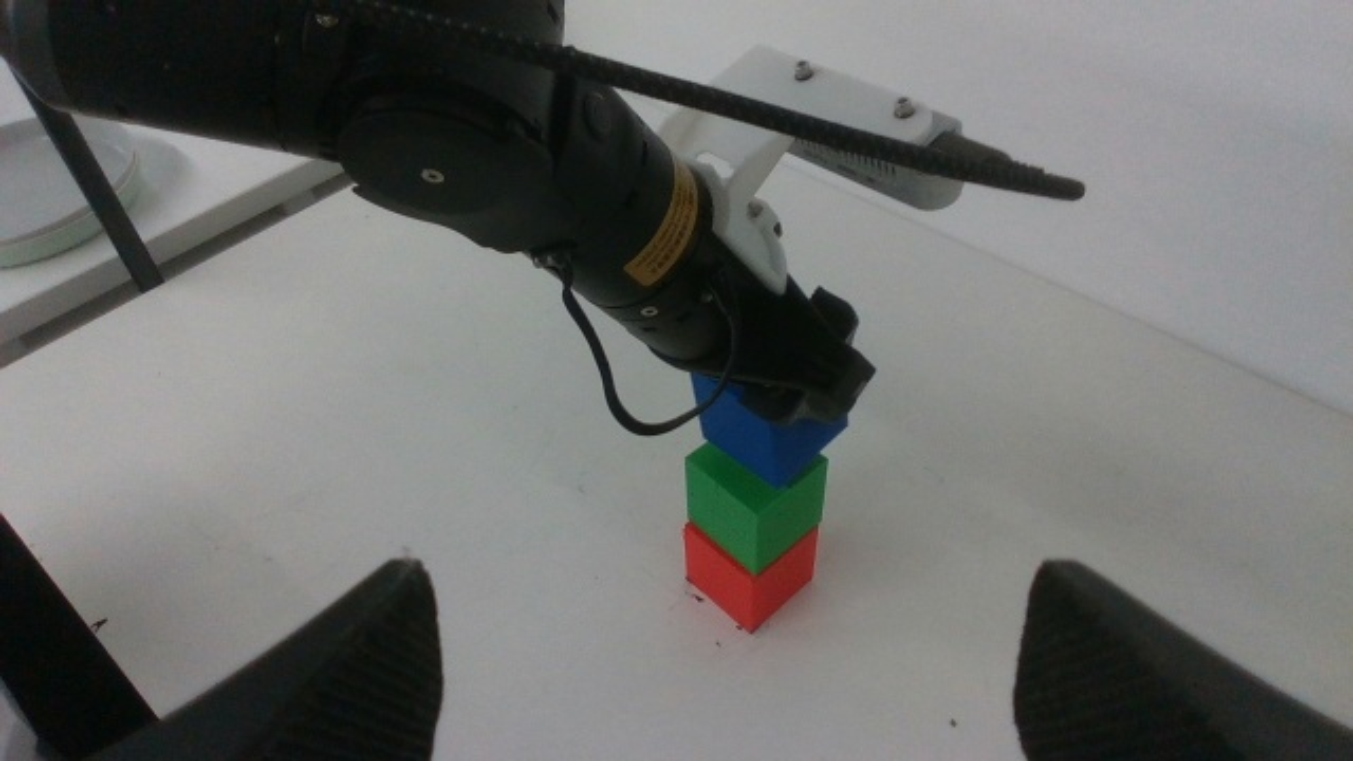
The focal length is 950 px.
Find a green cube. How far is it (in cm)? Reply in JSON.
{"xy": [753, 516], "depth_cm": 44.0}
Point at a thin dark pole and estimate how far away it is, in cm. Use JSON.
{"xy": [138, 256], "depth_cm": 68.5}
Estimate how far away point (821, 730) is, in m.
0.473
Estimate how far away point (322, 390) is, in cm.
63.6
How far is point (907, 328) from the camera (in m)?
0.666
